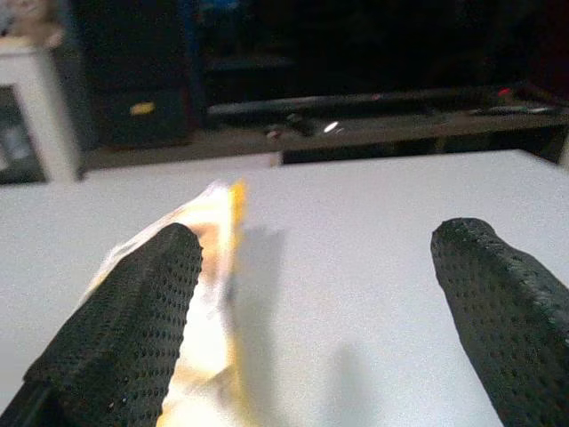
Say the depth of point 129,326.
Somewhere near 6.2 centimeters.
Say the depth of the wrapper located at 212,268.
Somewhere near 21.1 centimeters.
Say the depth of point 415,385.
Somewhere near 20.3 centimeters.
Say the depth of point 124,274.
Somewhere near 7.2 centimeters.
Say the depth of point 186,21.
Somewhere near 104.6 centimeters.
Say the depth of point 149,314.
Somewhere near 6.9 centimeters.
